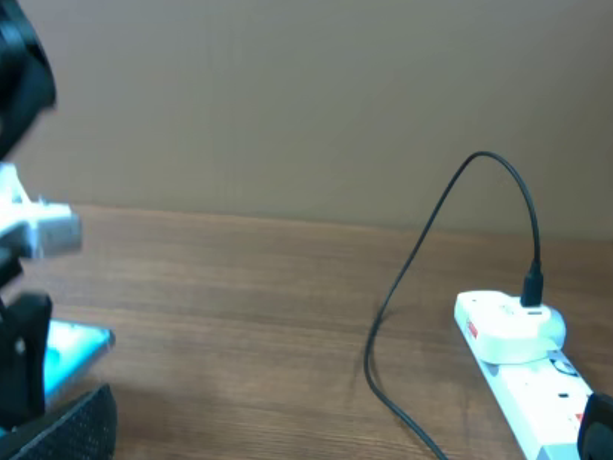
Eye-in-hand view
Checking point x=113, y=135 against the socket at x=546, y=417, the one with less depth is the socket at x=546, y=417.
